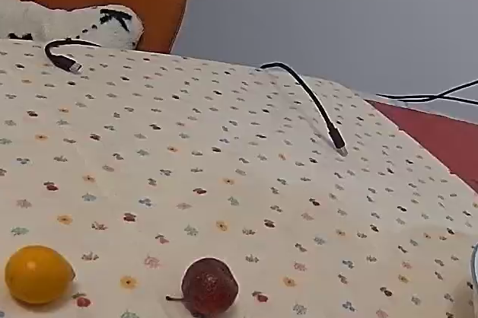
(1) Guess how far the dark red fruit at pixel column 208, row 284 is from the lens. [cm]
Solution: 23.8
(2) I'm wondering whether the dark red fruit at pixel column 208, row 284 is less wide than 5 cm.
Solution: yes
